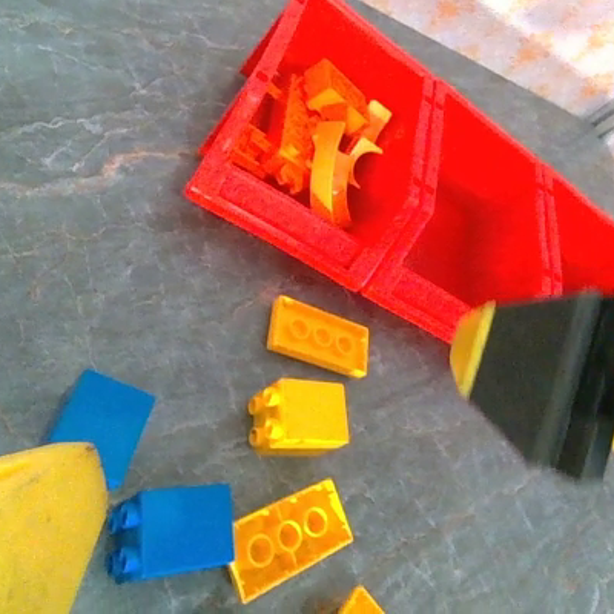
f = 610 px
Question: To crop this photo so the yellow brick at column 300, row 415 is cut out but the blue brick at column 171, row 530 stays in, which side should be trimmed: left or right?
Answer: Right.

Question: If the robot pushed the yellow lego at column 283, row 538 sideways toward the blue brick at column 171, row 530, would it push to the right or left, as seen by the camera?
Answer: Left.

